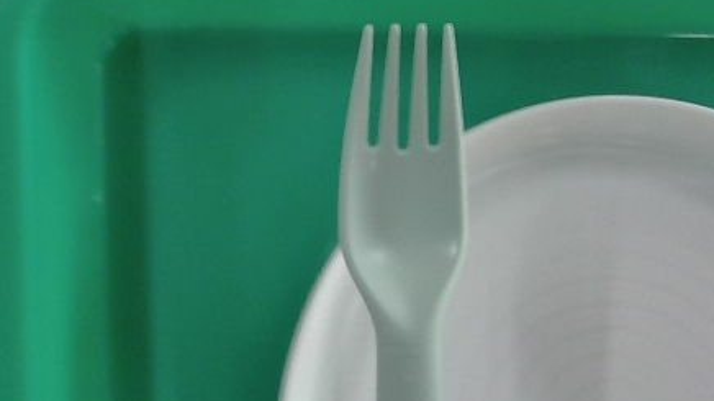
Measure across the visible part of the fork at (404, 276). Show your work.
Physical size ≈ 2.0 cm
Edges: (351, 276), (454, 276)
Size in pixels = 454 - 351 = 103 px
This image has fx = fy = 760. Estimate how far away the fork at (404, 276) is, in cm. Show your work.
Depth = focal length · physical size / size in pixels = 760 · 2.0 / 103 = 14.8 cm
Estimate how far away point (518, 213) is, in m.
0.21
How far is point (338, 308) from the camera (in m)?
0.20
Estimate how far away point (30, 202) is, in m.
0.19
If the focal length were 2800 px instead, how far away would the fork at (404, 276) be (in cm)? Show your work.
Depth = focal length · physical size / size in pixels = 2800 · 2.0 / 103 = 54.4 cm
